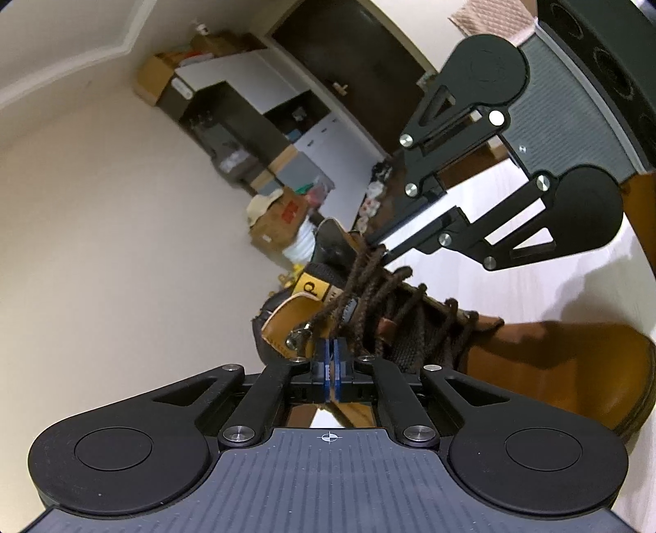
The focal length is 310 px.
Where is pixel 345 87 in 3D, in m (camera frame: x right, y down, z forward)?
(0.251, -2.329, 3.408)

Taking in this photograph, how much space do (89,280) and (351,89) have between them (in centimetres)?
352.6

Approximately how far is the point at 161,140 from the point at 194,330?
1554 mm

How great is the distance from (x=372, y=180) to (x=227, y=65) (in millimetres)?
2230

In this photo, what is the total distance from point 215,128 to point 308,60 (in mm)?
1786

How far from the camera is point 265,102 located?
8.945 ft

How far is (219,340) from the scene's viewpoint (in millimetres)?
1946

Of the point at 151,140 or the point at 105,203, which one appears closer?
the point at 105,203

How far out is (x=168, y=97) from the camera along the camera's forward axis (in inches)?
81.01

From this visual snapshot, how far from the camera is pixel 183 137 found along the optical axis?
228.4cm

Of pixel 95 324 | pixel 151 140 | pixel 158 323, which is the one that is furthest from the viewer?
pixel 151 140

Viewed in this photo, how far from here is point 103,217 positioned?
1553 millimetres

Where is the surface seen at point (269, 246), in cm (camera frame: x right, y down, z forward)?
(-41.3, -18.3, 224.2)

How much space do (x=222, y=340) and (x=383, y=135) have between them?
3155 mm

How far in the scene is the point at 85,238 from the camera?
141.5 centimetres

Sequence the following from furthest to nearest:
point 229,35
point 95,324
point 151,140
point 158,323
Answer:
point 229,35 > point 151,140 > point 158,323 > point 95,324

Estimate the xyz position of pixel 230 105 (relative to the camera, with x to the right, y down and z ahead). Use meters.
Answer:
(-0.872, -1.509, 2.429)

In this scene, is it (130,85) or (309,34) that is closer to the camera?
(130,85)

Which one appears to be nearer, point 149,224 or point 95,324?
point 95,324

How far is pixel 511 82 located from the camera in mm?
100

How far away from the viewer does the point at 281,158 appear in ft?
8.696

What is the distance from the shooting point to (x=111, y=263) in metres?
1.525
